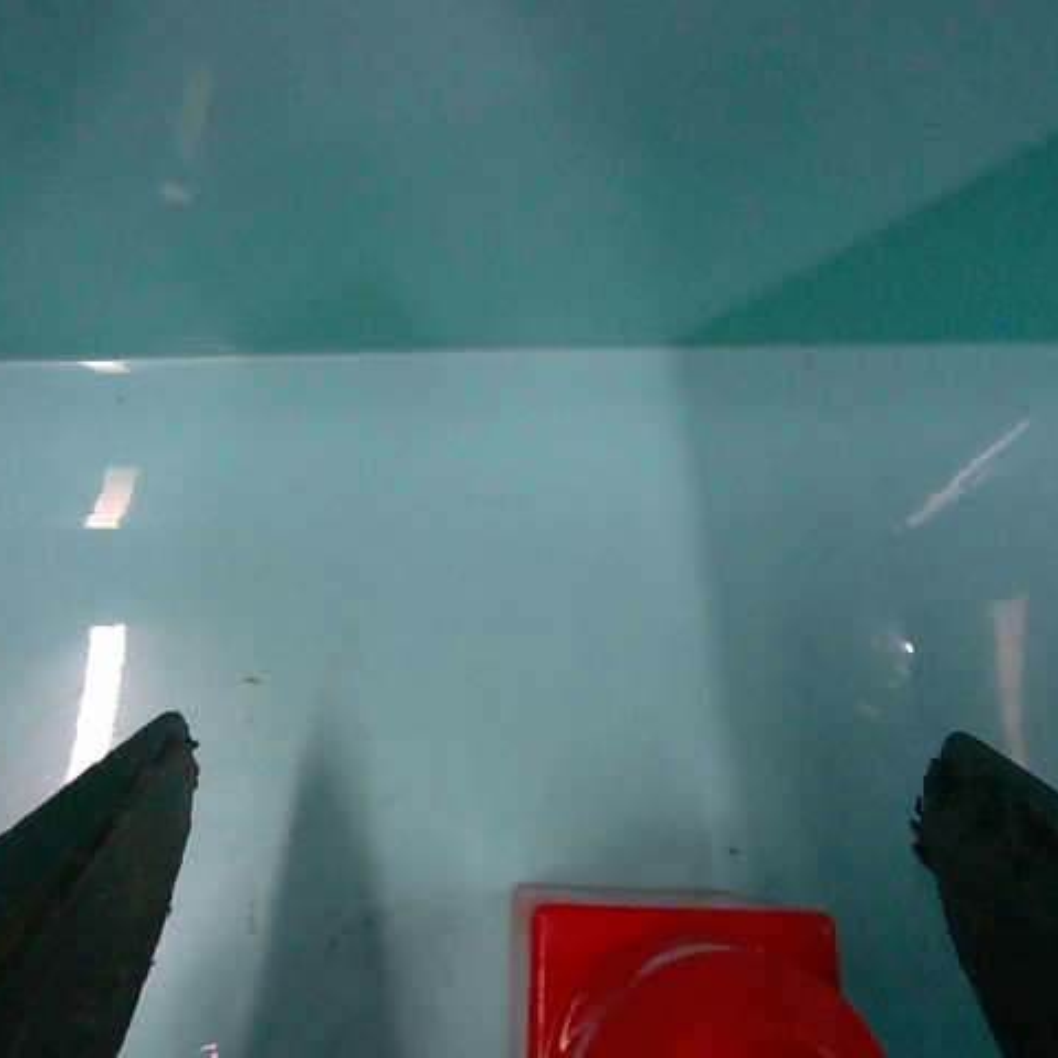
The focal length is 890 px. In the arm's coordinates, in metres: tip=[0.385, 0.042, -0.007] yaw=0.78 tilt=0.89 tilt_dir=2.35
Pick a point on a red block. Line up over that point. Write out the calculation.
Red block: at (686, 984)
Going straight down, the gripper lands at: (539, 775)
Gap right in the image ~ 0.008 m
Gap up in the image ~ -0.022 m
Image right, in the arm's axes = (cos(yaw), sin(yaw)) = (cos(0.78), sin(0.78)) = (0.711, 0.703)
Image up, in the arm's axes = (-sin(yaw), cos(yaw)) = (-0.703, 0.711)
Move = gap right * image right + gap up * image up = 0.008 * (0.711, 0.703) + (-0.022) * (-0.703, 0.711) = (0.021, -0.010) m
Target = tip + move = (0.385, 0.042) + (0.021, -0.010) = (0.406, 0.032) m
Length of the move = sqrt(0.021**2 + (-0.010)**2) = 0.023 m
Lined up to begin with (within 0.02 m)? 0.023 >= 0.02, so no
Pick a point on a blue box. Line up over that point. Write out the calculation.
Blue box: at (424, 554)
Going straight down, the gripper lands at: (539, 775)
Gap right in the image ~ -0.018 m
Gap up in the image ~ 0.033 m
Image right, in the arm's axes = (cos(yaw), sin(yaw)) = (cos(0.78), sin(0.78)) = (0.711, 0.703)
Image up, in the arm's axes = (-sin(yaw), cos(yaw)) = (-0.703, 0.711)
Move = gap right * image right + gap up * image up = -0.018 * (0.711, 0.703) + 0.033 * (-0.703, 0.711) = (-0.036, 0.011) m
Target = tip + move = (0.385, 0.042) + (-0.036, 0.011) = (0.349, 0.053) m
Length of the move = sqrt((-0.036)**2 + 0.011**2) = 0.038 m
Lined up to begin with (within 0.02 m)? 0.038 >= 0.02, so no
